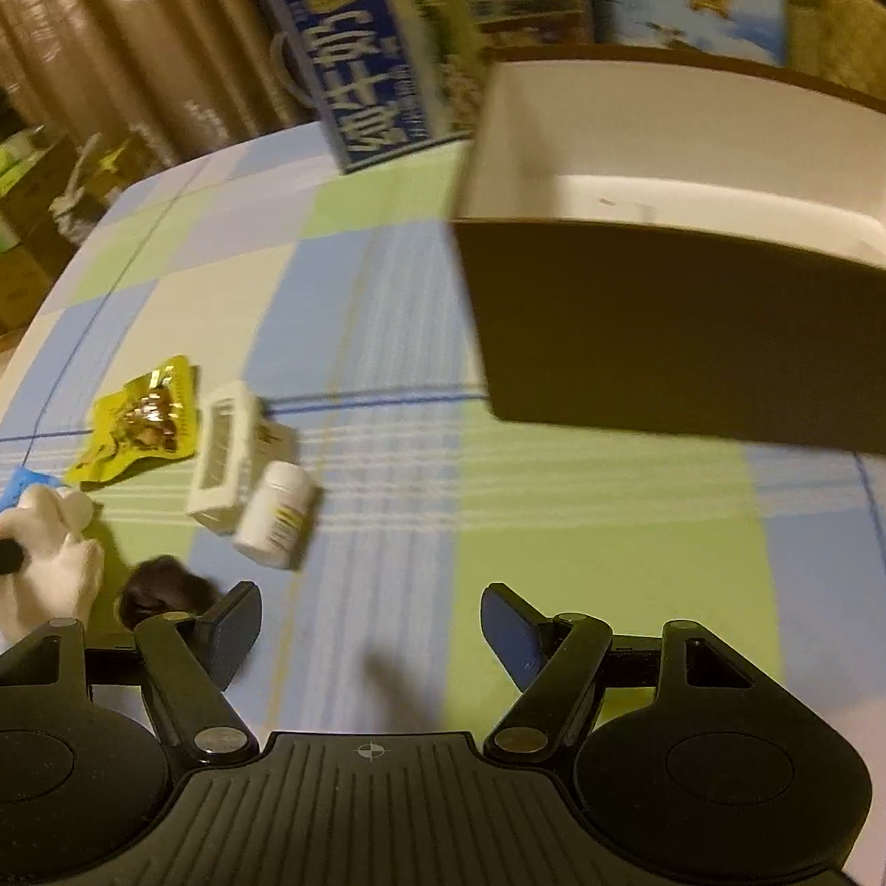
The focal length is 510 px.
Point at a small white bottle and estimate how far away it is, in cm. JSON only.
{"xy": [274, 516], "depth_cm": 24.0}
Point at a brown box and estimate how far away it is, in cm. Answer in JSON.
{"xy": [688, 239], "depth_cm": 12.5}
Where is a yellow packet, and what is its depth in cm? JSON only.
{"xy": [149, 418], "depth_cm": 31.7}
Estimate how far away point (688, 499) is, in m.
0.200
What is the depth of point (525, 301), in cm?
17.6
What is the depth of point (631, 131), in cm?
27.7
